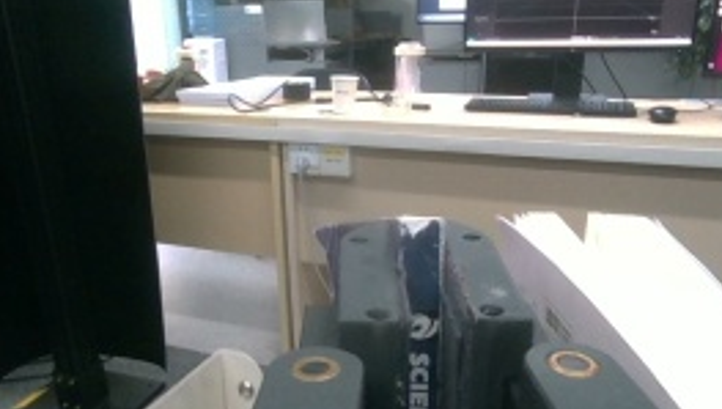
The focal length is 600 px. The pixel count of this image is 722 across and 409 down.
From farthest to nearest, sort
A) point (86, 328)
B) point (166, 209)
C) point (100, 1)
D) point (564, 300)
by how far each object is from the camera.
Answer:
point (166, 209), point (86, 328), point (100, 1), point (564, 300)

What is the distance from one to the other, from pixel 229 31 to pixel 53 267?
3644 millimetres

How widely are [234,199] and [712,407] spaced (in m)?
1.64

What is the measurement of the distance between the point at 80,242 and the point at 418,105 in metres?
0.95

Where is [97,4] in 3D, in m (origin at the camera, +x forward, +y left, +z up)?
(1.248, 0.547, 0.415)

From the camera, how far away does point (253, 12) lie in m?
4.71

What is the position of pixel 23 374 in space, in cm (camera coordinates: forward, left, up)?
(149.8, 86.7, -43.7)

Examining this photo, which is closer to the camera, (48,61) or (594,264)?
(594,264)

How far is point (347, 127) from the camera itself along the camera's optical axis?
151.0 centimetres

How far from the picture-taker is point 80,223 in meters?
1.39

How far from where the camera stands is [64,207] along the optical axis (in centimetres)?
137.0

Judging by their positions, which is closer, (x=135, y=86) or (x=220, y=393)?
(x=220, y=393)

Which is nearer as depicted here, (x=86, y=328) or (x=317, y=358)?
(x=317, y=358)

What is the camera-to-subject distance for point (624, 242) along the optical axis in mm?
192

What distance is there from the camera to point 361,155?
1529 mm

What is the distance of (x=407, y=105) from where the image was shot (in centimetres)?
169.2

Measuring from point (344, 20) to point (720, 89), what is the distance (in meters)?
3.41

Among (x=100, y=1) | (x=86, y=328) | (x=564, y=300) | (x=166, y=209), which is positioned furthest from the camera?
(x=166, y=209)

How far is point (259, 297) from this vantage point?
227.4 cm

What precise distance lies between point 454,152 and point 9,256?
1074mm

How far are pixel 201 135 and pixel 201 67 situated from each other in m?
0.51

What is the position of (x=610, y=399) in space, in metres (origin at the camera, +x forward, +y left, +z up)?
(0.064, -0.027, -0.021)

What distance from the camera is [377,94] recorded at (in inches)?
75.42
